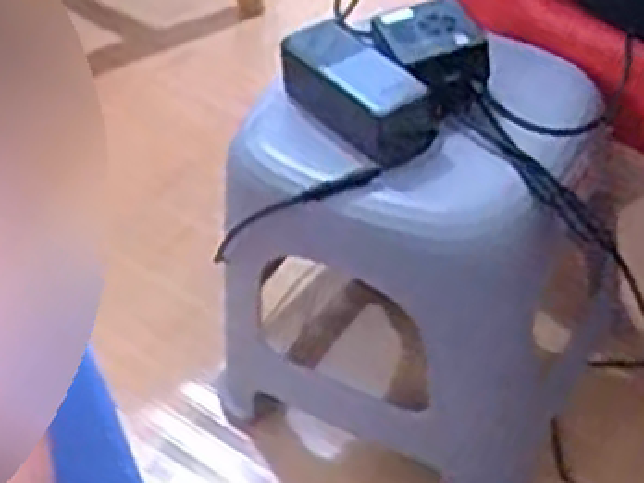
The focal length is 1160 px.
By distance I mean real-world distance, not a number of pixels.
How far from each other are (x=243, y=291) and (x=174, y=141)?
45.0cm

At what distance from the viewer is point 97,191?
4.451ft

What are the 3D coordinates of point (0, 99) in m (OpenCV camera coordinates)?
(-0.372, -0.166, 1.394)

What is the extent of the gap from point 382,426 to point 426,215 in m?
0.196

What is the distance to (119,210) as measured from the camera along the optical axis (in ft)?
4.384

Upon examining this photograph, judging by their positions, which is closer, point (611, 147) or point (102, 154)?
point (611, 147)

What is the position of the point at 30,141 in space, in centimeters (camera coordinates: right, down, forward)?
(-33.5, -11.5, 138.0)

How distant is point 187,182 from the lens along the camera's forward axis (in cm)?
134.4

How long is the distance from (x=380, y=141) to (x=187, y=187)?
1.640 feet

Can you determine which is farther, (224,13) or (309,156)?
(224,13)

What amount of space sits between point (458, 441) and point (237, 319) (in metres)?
0.215

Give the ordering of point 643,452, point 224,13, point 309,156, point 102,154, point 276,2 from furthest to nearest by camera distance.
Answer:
point 276,2
point 224,13
point 102,154
point 643,452
point 309,156

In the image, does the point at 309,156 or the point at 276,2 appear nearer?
the point at 309,156

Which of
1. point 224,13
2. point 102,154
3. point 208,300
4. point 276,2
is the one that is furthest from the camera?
point 276,2

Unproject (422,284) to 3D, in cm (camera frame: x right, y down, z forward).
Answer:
(7.6, 3.2, 87.7)

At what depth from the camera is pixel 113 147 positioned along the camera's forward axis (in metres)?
1.389

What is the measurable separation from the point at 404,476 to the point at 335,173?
32.5 cm

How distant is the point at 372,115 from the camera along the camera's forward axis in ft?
2.842

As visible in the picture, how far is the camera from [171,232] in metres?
1.298

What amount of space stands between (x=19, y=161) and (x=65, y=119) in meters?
0.072

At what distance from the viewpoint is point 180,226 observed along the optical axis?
130.0 cm

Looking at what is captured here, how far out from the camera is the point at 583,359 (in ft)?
3.659

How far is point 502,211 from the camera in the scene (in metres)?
0.858
